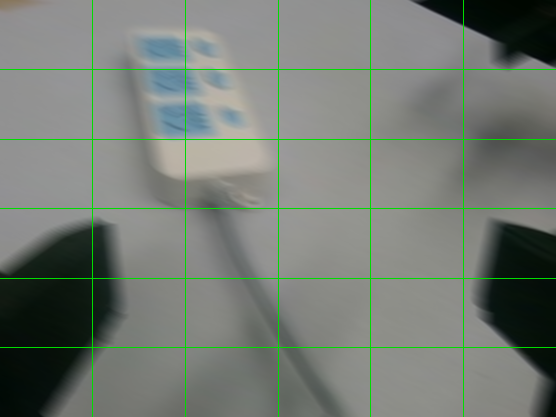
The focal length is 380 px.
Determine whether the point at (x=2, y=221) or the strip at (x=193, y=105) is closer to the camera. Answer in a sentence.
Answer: Between the point at (x=2, y=221) and the strip at (x=193, y=105), the one more in the foreground is the point at (x=2, y=221).
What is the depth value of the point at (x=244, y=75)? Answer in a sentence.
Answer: The camera is separated from the point at (x=244, y=75) by 34.0 centimetres.
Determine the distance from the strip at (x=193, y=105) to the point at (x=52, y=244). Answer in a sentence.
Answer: The vector from the strip at (x=193, y=105) to the point at (x=52, y=244) has a length of 20.1 centimetres.
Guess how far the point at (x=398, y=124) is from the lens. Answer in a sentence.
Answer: From the lens, the point at (x=398, y=124) is about 34.3 centimetres away.
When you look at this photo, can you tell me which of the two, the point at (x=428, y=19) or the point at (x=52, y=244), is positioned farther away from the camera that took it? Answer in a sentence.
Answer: From the camera's viewpoint, the farther of the point at (x=428, y=19) and the point at (x=52, y=244) is the point at (x=428, y=19).
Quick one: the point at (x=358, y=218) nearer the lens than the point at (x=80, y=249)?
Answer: No.
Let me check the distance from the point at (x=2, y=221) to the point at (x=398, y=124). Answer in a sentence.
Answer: The point at (x=2, y=221) and the point at (x=398, y=124) sit about 31.0 centimetres from each other.
